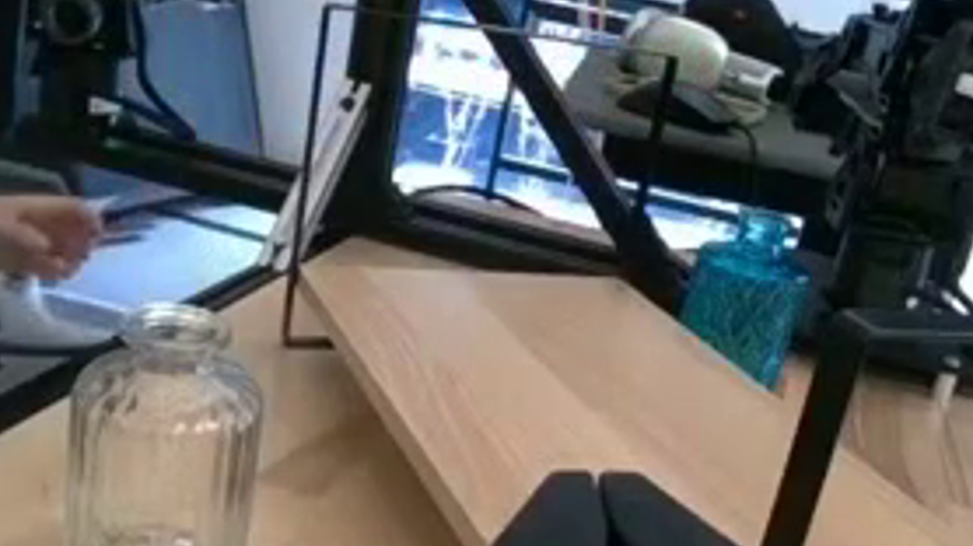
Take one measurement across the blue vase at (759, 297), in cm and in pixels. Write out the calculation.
Physical size ≈ 6.0 cm
Opposite edges: (694, 277), (798, 309)
Apparent size = √((798 - 694)² + (309 - 277)²) = 109 px
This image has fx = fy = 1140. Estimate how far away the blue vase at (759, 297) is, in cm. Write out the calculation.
Depth = focal length × physical size / apparent size = 1140 × 6.0 / 109 = 62.8 cm
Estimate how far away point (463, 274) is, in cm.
63.6
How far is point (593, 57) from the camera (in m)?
1.348
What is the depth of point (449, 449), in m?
0.436
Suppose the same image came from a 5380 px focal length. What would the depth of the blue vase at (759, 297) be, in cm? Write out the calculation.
Depth = focal length × physical size / apparent size = 5380 × 6.0 / 109 = 296.1 cm
